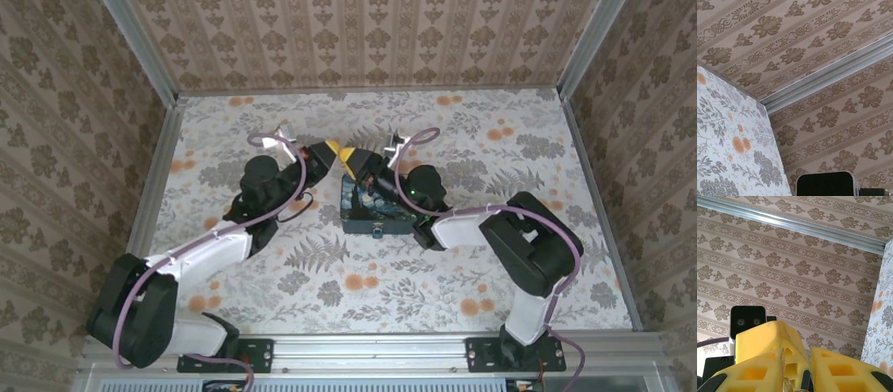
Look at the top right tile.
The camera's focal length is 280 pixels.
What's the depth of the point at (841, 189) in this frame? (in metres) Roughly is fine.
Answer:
About 0.19 metres
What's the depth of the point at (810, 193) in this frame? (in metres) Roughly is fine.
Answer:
About 0.19 metres
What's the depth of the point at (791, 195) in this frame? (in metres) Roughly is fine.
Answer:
About 0.73 metres
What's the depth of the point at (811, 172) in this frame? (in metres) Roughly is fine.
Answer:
About 0.80 metres
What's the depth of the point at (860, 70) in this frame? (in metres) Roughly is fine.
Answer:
About 0.84 metres
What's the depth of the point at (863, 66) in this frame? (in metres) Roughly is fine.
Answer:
About 0.83 metres
